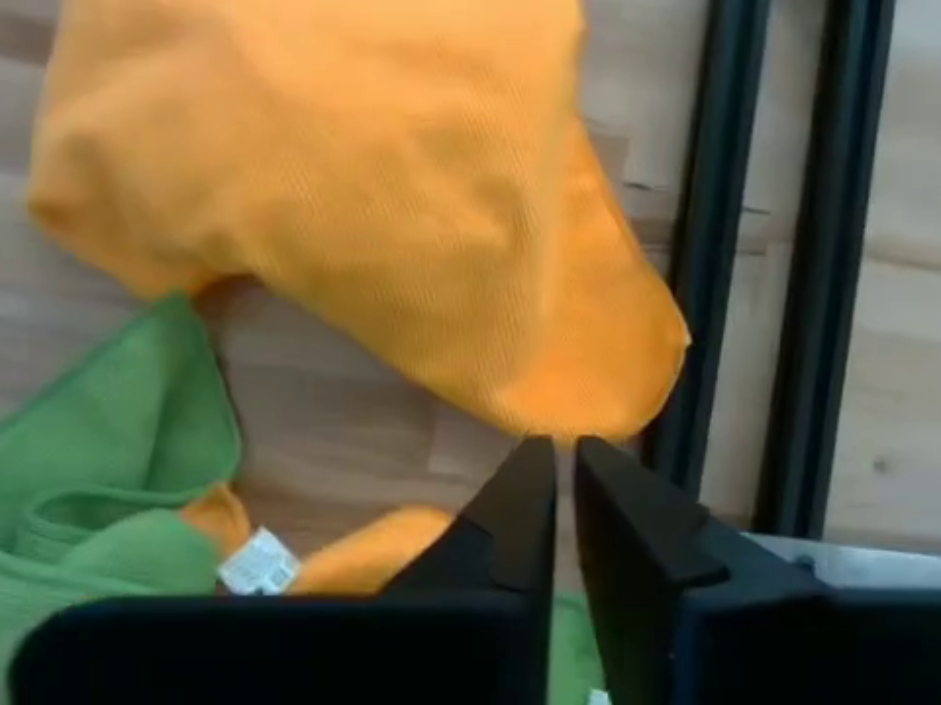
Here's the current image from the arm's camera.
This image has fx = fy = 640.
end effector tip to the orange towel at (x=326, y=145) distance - 14.7 cm
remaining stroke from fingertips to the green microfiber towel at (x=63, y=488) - 9.2 cm
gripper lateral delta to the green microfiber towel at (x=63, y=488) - left 16.6 cm
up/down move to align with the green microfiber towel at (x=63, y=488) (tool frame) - down 6.5 cm
